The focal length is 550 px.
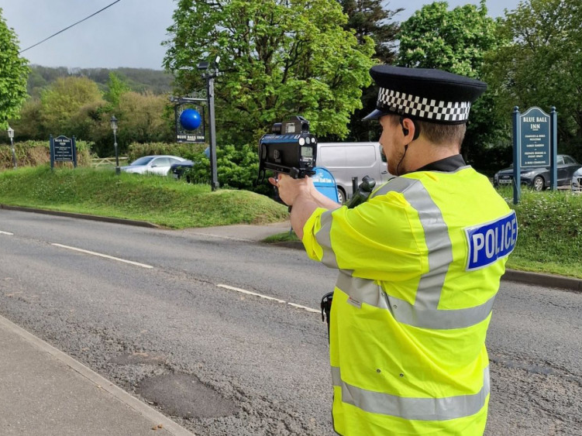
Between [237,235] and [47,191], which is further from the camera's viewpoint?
[47,191]

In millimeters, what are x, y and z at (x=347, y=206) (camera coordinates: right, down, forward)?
(183, -38, 1822)

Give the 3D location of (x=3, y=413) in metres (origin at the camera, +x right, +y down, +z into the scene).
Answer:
(-1.94, 1.32, 3.61)

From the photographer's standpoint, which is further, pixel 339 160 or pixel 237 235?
pixel 339 160

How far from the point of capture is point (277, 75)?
20.3 m

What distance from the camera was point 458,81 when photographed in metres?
1.71

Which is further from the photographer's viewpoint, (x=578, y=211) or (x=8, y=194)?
(x=8, y=194)

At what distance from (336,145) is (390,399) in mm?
16180

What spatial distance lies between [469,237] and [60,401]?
328 cm

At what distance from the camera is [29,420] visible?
11.6 ft

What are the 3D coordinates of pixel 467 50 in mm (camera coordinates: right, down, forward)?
(10094, -9610, 32564)

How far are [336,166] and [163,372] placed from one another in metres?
13.3

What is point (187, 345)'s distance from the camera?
17.8 ft

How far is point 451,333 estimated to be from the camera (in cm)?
170

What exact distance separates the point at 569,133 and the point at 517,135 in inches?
821

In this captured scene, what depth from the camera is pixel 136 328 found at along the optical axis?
5.93 metres

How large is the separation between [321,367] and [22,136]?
66.1m

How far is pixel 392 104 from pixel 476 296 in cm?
65

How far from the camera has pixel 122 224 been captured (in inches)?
630

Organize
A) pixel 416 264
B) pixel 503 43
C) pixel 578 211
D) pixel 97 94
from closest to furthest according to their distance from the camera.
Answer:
pixel 416 264, pixel 578 211, pixel 503 43, pixel 97 94

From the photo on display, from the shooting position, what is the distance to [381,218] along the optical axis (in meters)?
1.58

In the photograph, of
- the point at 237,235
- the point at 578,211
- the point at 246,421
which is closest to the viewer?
the point at 246,421

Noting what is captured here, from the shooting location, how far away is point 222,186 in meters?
19.6
